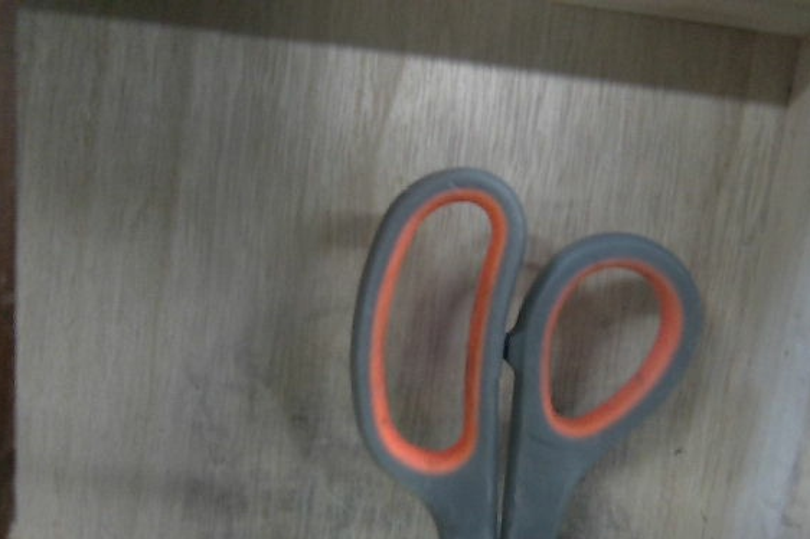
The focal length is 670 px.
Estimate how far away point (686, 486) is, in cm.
18.3
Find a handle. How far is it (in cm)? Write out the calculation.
Pixel: (454, 476)
Opposite edges: (352, 374), (498, 388)
Apparent size = √((498 − 352)² + (388 − 374)²) = 147 px
Physical size ≈ 3.5 cm
Distance from the camera = focal length × physical size ÷ apparent size = 670 × 3.5 ÷ 147 = 16.0 cm
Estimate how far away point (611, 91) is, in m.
0.169
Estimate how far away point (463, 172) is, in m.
0.164
